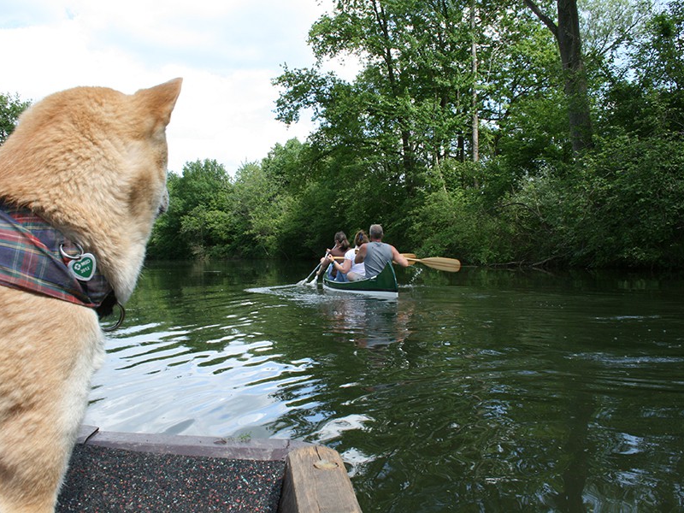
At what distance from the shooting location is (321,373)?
521 cm

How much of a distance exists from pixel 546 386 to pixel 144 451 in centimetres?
352

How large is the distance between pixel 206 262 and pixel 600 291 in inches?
1535

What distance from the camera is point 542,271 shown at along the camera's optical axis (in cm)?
1773

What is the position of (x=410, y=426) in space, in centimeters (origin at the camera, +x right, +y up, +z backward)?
(51, -126, -365)

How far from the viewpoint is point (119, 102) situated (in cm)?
174

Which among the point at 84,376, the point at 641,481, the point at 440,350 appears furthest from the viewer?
the point at 440,350

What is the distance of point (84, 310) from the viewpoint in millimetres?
1473

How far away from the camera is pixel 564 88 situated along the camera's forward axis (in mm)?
16409

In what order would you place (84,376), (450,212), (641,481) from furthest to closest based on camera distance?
(450,212) → (641,481) → (84,376)

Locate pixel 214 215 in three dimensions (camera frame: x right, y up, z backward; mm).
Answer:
(-14353, 4658, -55784)

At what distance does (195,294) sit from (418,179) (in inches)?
610

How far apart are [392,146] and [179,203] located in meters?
42.7

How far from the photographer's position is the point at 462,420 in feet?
12.3

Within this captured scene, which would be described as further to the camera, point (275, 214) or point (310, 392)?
point (275, 214)

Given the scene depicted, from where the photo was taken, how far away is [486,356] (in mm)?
5642

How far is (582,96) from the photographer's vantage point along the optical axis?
15.3m

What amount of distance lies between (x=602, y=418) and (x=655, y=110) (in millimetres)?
12781

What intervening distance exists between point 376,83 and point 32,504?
26814 mm

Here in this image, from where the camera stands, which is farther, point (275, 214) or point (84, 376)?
point (275, 214)

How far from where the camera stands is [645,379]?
4.60 meters

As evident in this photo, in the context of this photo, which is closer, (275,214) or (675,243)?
(675,243)

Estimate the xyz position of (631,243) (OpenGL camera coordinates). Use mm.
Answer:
(8334, 380, -14031)
